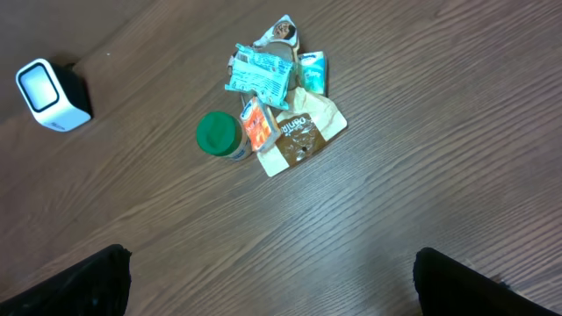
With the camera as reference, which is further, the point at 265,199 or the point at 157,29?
the point at 157,29

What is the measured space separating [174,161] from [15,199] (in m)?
0.426

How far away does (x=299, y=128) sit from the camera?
1.407 ft

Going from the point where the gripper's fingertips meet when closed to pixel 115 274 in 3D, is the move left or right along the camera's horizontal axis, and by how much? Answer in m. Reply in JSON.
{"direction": "left", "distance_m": 0.050}

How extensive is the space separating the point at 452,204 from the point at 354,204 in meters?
0.132

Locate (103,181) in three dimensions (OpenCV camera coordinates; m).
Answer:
(-0.356, 0.050, 0.575)

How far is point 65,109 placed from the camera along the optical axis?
21.96 inches

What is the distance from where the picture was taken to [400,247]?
1.322 ft

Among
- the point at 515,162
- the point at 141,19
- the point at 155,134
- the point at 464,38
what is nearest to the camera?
the point at 515,162

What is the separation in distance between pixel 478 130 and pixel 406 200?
13.9cm

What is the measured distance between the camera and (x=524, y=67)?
0.389 m

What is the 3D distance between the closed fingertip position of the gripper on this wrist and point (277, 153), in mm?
354

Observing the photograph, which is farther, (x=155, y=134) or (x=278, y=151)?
(x=155, y=134)

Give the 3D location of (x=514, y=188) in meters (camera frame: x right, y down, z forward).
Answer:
(0.312, 0.042, 0.373)

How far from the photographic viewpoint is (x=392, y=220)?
411 millimetres

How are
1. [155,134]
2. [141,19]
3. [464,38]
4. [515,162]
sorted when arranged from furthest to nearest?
[141,19]
[155,134]
[464,38]
[515,162]

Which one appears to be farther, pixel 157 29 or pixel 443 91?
pixel 157 29

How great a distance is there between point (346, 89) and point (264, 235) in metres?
0.270

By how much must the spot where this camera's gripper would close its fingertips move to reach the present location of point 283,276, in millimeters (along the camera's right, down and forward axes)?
(8, 153, 352)

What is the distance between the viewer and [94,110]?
608 millimetres

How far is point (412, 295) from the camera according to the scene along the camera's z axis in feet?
1.277

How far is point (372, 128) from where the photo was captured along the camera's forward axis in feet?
1.432

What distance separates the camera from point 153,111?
0.562m

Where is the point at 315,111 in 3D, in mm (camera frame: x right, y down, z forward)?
(55, -66, 424)

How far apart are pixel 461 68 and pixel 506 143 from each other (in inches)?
4.82

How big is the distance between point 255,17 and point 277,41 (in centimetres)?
11.2

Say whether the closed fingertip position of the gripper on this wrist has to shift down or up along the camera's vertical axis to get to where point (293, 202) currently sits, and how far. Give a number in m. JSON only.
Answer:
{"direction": "down", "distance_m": 0.038}
